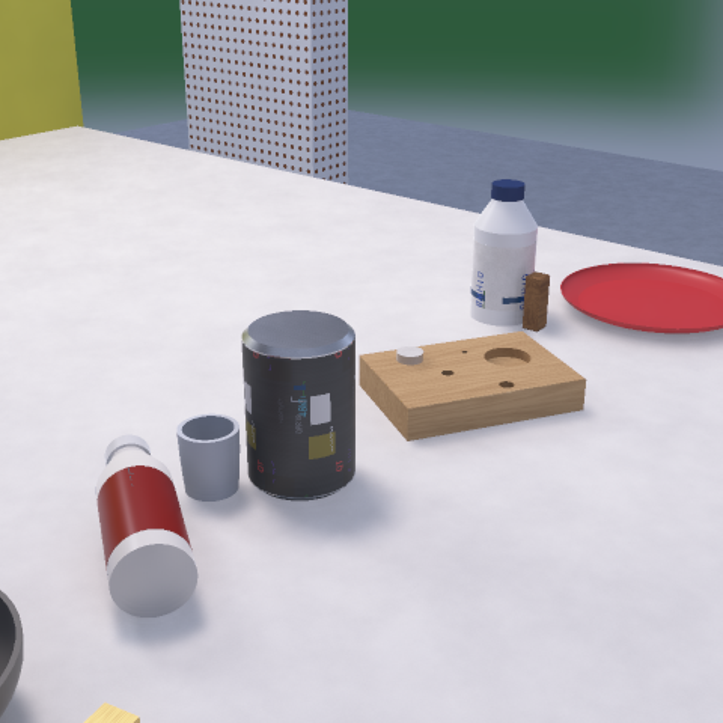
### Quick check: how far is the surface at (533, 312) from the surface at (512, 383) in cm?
17.4 cm.

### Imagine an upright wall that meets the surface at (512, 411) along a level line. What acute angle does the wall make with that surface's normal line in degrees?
90°.

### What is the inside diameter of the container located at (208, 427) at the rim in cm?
3.5 cm.

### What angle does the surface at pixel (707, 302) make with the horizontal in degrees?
0°.

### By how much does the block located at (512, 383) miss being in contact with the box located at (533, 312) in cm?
6.6 cm.

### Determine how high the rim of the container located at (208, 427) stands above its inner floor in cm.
4.4 cm.

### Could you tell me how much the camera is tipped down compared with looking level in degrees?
24°.

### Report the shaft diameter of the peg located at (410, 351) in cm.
2.2 cm.

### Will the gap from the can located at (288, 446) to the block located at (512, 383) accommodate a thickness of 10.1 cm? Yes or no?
No.

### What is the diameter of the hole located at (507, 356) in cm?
3.8 cm.

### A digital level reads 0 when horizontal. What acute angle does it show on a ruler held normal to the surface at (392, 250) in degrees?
90°.

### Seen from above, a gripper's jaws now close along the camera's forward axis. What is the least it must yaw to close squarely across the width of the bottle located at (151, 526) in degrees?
73°.

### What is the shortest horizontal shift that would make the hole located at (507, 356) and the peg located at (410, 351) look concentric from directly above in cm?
7.9 cm.

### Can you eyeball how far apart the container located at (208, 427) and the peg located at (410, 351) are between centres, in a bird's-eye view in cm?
20.8 cm.

